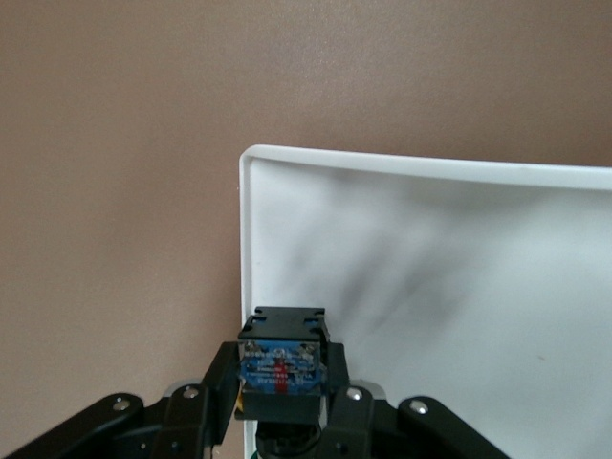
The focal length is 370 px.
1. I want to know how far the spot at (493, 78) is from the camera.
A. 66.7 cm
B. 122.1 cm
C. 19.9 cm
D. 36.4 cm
C
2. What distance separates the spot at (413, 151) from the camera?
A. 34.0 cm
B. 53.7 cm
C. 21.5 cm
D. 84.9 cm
C
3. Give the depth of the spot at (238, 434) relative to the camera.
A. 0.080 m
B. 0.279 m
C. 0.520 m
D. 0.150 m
B
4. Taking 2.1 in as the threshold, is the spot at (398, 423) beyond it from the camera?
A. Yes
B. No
A
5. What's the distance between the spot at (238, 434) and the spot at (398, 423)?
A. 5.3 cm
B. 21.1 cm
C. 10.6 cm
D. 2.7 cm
B
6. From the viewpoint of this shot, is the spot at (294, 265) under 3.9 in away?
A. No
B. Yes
A
